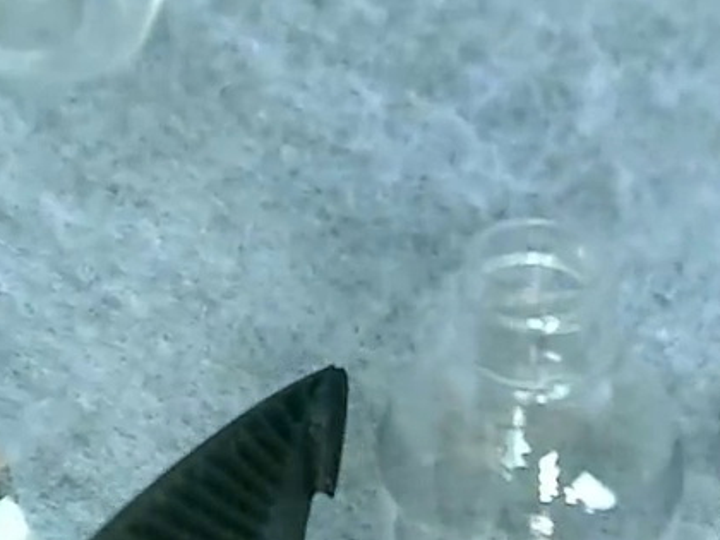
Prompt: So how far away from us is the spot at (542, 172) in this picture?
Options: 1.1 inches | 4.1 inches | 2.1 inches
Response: 4.1 inches

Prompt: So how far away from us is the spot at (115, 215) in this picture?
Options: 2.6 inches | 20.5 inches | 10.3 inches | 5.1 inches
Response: 5.1 inches

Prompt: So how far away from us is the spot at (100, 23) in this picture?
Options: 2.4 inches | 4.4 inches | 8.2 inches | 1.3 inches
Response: 4.4 inches

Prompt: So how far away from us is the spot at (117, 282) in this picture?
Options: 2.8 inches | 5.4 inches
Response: 5.4 inches

